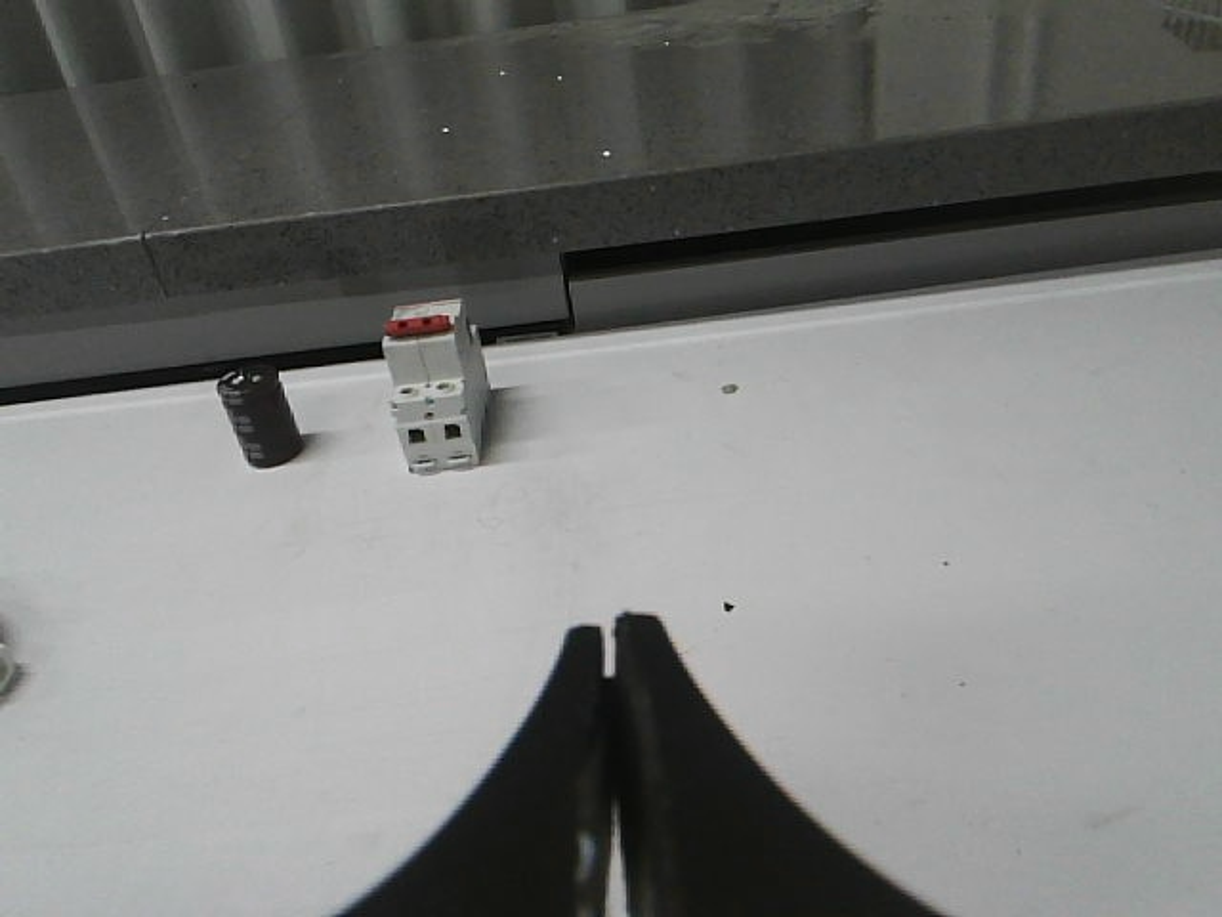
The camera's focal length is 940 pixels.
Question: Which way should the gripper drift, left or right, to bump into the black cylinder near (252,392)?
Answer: left

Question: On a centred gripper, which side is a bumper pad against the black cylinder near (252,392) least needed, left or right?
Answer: right

